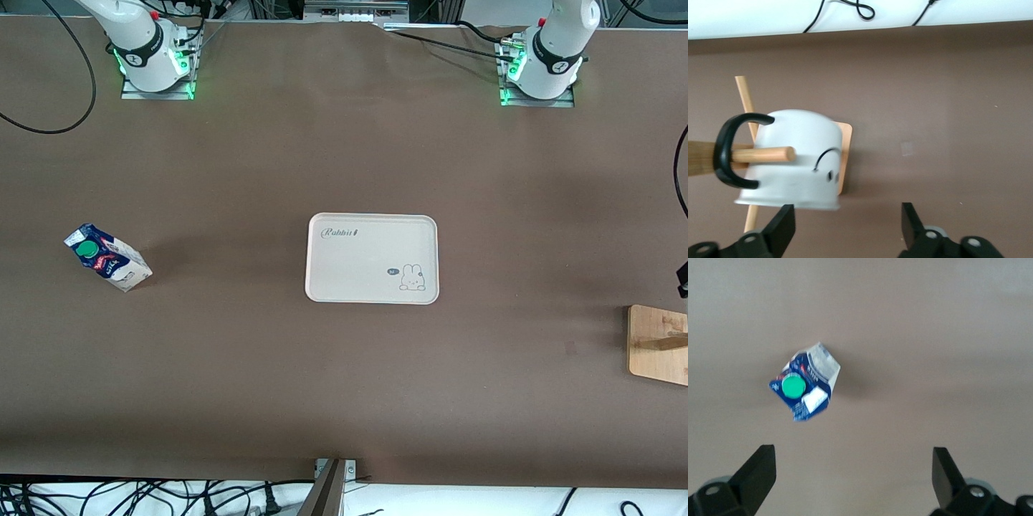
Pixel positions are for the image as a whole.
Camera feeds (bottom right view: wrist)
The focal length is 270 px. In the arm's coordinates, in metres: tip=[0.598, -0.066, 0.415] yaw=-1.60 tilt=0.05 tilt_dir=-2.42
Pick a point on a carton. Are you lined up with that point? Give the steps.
Carton: at (804, 381)
Going straight down, the gripper lands at: (860, 354)
Offset right in the picture: about -0.080 m
Offset up in the picture: about -0.010 m
Picture right, in the arm's axes = (cos(yaw), sin(yaw)) = (cos(-1.60), sin(-1.60)) = (-0.029, -1.000)
Picture up, in the arm's axes = (-sin(yaw), cos(yaw)) = (1.000, -0.029)
Move = offset right * picture right + offset up * picture up = -0.080 * (-0.029, -1.000) + (-0.010) * (1.000, -0.029) = (-0.008, 0.080) m
Goal = tip + move = (0.598, -0.066) + (-0.008, 0.080) = (0.590, 0.014) m
Length of the move = sqrt((-0.008)^2 + 0.080^2) = 0.080 m
Lined up (within 0.02 m)? 0.080 >= 0.02, so no
